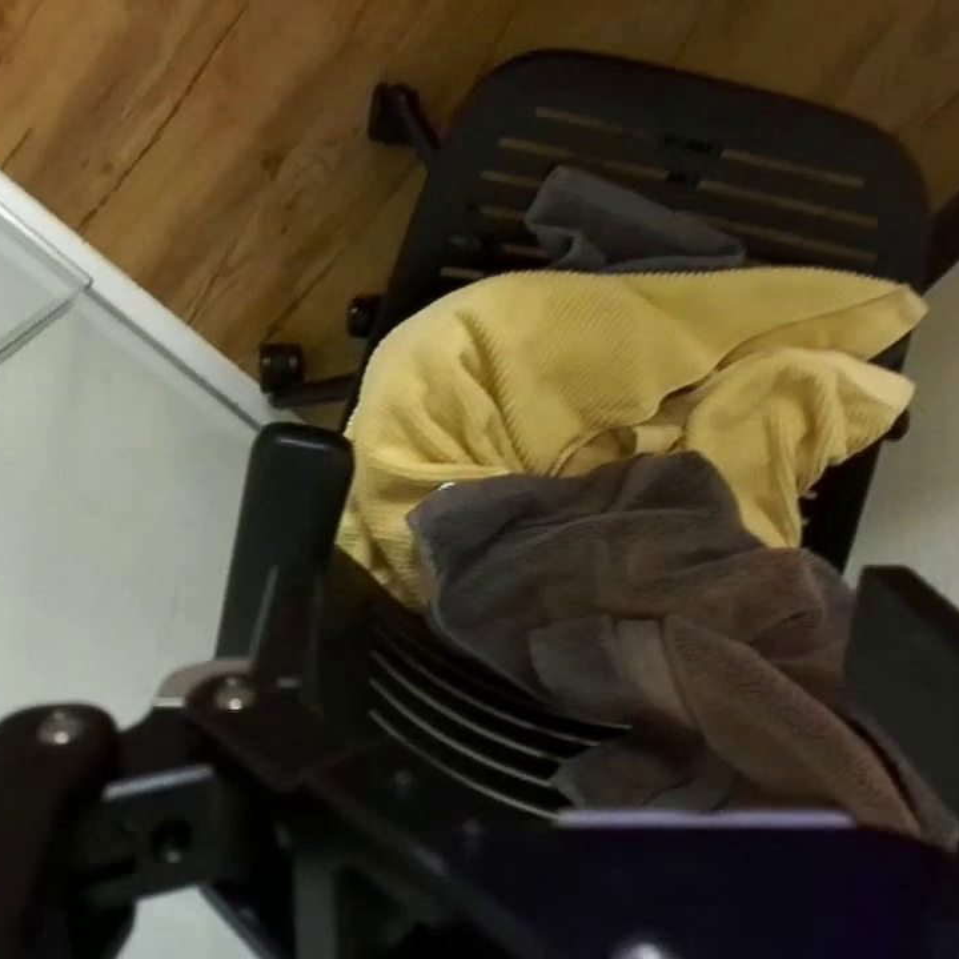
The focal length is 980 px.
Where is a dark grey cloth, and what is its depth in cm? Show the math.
Position in the image: (622, 227)
Edge pixels: (532, 204), (700, 271)
Size in the image = √((700 - 532)² + (271 - 204)²) = 181 px
Actual size ≈ 14.4 cm
Depth = focal length · actual size / size in the image = 980 · 14.4 / 181 = 78.0 cm
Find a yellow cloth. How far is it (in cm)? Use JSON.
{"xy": [542, 360], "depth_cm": 75.1}
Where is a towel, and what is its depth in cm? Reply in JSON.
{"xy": [662, 601], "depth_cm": 64.3}
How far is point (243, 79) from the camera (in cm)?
121.0
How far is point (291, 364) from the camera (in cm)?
127.7
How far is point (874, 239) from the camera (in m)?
0.789
